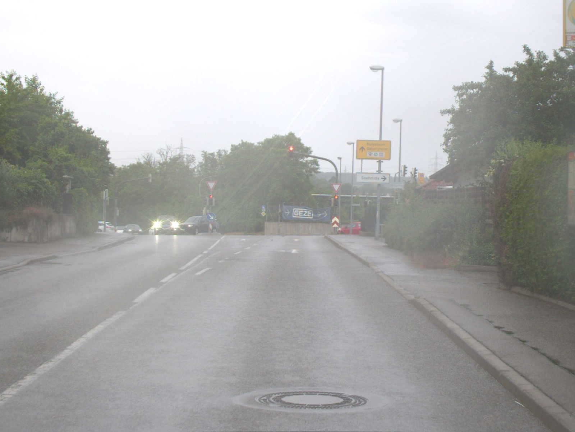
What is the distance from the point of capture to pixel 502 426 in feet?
27.1

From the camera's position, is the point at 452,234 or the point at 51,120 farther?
the point at 51,120

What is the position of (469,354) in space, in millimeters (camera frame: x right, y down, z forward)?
(1776, 1339, 12018)

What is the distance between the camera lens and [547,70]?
25.0m

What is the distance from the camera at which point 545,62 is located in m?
26.8

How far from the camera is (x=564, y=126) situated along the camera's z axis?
79.5ft

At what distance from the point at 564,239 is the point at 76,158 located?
4018 cm

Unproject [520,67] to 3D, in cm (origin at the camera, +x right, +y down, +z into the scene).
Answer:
(521, -329, 2754)

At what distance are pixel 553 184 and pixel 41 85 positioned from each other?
6503 centimetres

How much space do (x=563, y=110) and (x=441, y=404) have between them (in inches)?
671

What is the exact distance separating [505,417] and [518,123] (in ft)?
57.0

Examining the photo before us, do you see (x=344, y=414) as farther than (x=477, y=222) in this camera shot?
No

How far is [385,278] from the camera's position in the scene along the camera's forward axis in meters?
23.5

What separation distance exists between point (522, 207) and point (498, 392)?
888 centimetres

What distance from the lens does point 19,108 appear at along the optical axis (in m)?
70.9

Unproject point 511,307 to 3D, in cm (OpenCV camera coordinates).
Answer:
(292, 118, 1600)

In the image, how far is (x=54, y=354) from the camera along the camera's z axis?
11.8 metres

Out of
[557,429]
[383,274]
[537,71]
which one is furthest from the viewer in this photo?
[537,71]

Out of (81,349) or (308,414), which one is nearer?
(308,414)

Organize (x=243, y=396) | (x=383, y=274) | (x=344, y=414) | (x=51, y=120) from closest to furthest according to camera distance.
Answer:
1. (x=344, y=414)
2. (x=243, y=396)
3. (x=383, y=274)
4. (x=51, y=120)

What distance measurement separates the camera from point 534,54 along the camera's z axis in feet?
88.1

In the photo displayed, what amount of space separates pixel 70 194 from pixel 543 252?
1162 inches

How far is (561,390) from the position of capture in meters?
9.10
